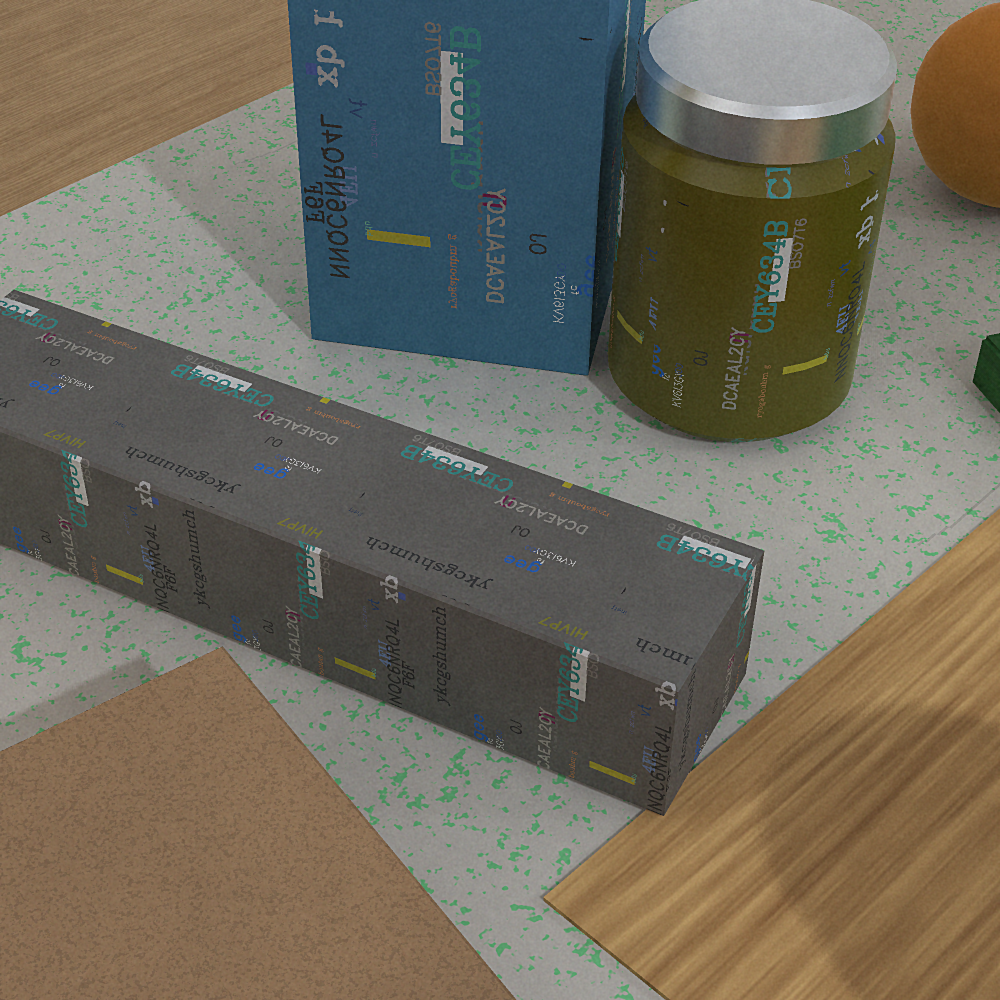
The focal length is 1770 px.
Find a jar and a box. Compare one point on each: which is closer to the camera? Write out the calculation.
Jar: pixel (749, 214), depth ≈ 39.1 cm
Box: pixel (373, 551), depth ≈ 35.3 cm
Compare the depths: 35.3 < 39.1
Closer to the camera: box
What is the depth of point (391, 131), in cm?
42.4
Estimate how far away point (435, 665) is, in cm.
35.7
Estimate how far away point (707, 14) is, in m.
0.410
